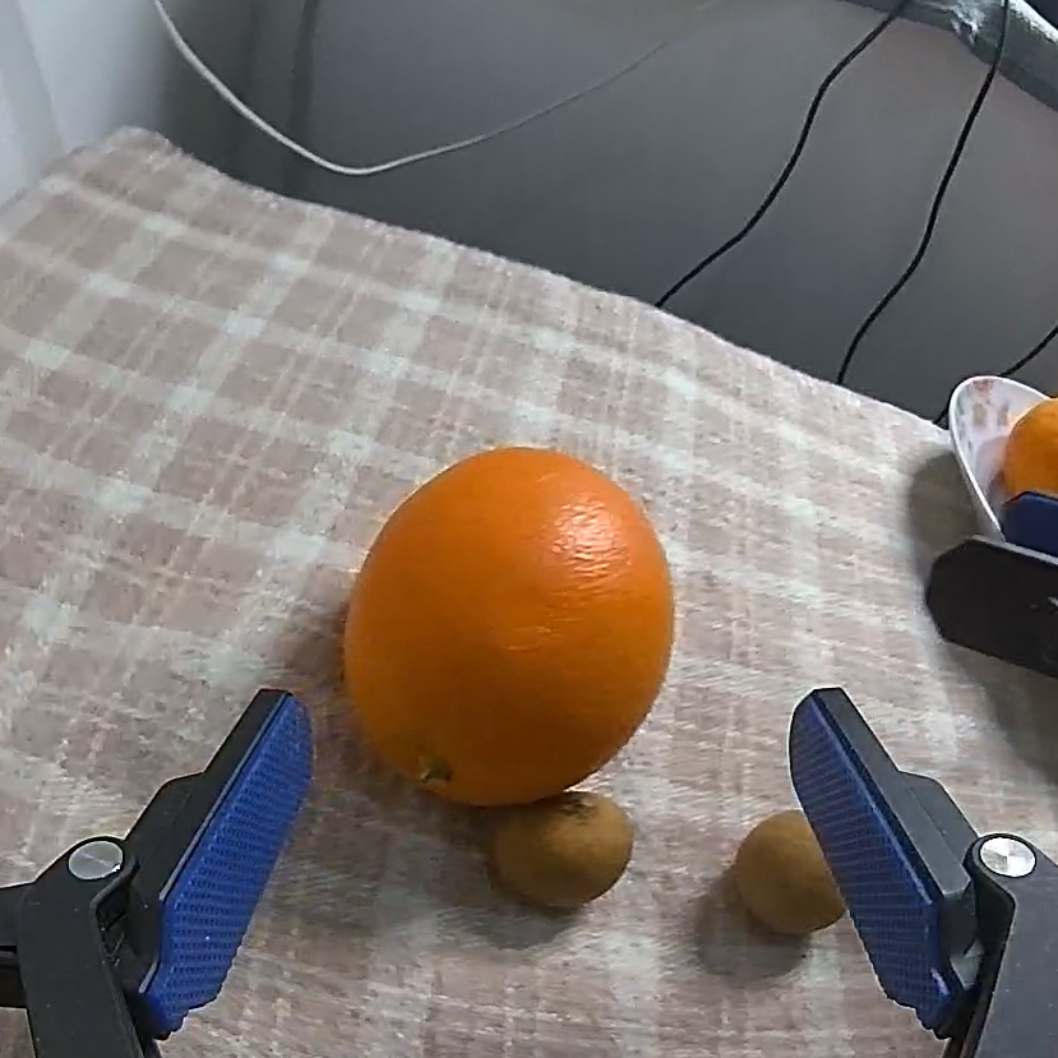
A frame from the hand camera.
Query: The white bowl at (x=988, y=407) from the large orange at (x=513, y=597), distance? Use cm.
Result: My estimate is 27.5 cm.
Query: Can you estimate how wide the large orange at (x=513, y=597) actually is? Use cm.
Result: 5.9 cm, roughly.
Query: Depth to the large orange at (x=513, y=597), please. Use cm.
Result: It's 12.9 cm away.
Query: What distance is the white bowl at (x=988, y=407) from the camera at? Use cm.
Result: It's roughly 31.0 cm from the lens.
